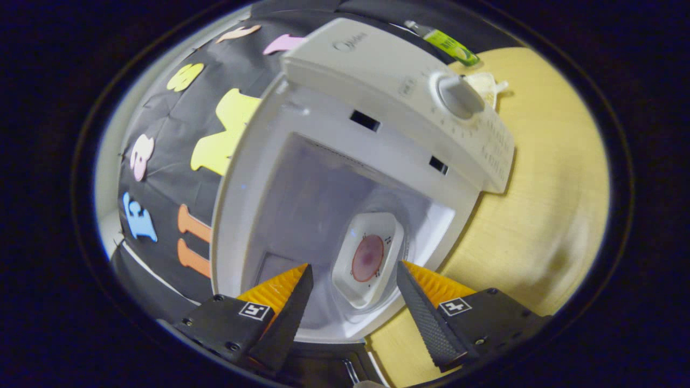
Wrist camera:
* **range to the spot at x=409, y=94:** 0.085 metres.
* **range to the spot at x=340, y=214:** 0.435 metres.
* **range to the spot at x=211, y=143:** 0.411 metres.
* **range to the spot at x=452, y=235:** 0.170 metres.
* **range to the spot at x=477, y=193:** 0.163 metres.
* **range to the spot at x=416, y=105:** 0.088 metres.
